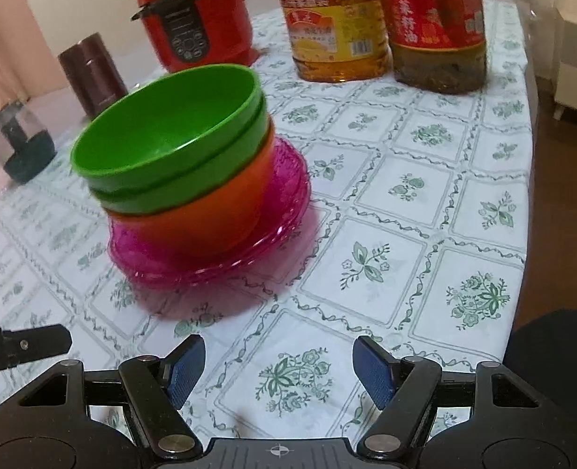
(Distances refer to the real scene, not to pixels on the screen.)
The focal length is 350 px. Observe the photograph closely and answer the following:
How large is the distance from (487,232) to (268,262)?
185mm

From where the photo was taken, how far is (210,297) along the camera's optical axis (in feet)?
0.882

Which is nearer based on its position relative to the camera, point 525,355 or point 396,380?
point 396,380

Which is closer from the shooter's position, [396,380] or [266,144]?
[396,380]

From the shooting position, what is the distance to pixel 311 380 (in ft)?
0.683

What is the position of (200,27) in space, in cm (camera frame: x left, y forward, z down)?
(16.1, 56.2, -39.0)

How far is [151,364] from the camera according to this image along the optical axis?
9.0 centimetres

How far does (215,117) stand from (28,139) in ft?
1.762

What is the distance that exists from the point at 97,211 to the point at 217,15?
432mm

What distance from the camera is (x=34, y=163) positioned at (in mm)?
567

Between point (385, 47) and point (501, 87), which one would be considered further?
point (385, 47)

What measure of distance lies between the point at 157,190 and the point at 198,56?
524mm

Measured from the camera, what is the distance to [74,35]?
111.2 cm

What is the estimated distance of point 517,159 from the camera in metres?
0.304

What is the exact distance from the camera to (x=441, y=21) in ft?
1.236

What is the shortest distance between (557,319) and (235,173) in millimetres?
273

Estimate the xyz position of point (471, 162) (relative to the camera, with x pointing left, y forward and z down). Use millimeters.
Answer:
(-192, 329, -78)

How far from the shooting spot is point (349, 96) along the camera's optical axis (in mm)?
473

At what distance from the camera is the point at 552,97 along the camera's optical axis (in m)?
1.290

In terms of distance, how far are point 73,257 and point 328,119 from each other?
0.357 m

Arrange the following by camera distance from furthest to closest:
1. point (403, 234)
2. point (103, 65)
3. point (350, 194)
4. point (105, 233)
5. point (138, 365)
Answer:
point (103, 65) > point (105, 233) > point (350, 194) > point (403, 234) > point (138, 365)

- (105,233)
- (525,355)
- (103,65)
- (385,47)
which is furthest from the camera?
(103,65)

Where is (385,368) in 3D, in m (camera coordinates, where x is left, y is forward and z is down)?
(-0.029, 0.096, 0.039)
